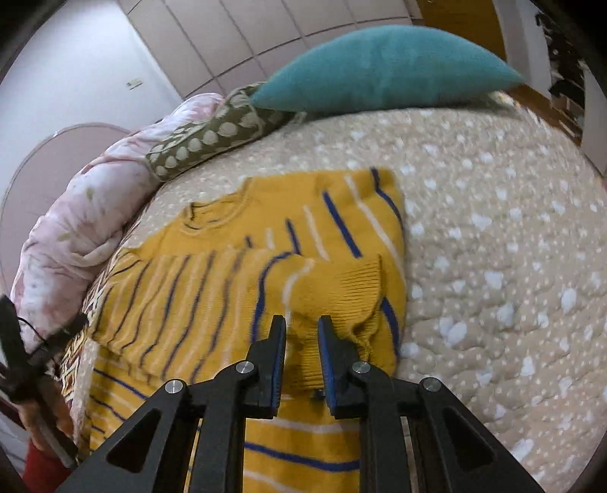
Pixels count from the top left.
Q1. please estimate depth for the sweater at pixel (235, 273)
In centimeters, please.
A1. 17.8 centimeters

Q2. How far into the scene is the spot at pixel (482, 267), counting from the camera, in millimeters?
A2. 121 millimeters

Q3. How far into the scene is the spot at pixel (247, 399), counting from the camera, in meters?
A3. 0.067 meters

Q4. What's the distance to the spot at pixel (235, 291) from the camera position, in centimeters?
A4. 17.0 centimeters

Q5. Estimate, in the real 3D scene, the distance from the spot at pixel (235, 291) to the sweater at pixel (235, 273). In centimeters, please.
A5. 1.5 centimeters

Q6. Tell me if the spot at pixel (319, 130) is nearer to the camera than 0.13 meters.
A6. no

